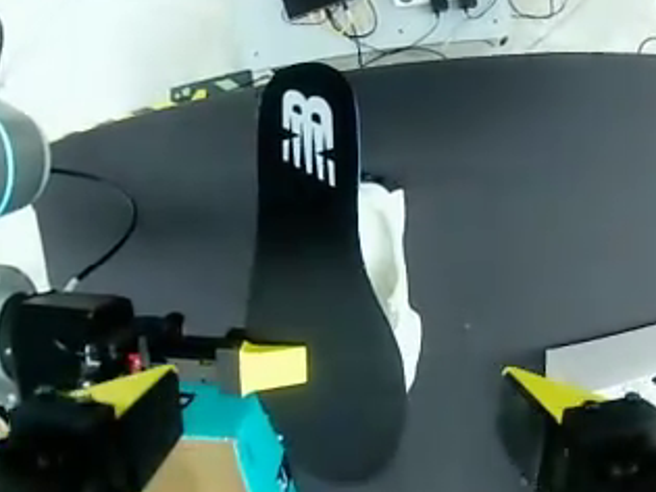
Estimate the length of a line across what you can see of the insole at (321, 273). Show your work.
Actual size ≈ 6.9 cm
Edge pixels: (250, 287), (367, 265)
Size in pixels = √((367 − 250)² + (287 − 265)²) = 119 px
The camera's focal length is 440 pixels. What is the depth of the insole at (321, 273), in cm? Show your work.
Depth = focal length × actual size ÷ size in pixels = 440 × 6.9 ÷ 119 = 25.5 cm
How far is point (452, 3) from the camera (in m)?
1.086
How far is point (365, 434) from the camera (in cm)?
24.5
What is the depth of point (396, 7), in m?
1.123
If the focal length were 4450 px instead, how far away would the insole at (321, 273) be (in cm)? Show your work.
Depth = focal length × actual size ÷ size in pixels = 4450 × 6.9 ÷ 119 = 258.0 cm
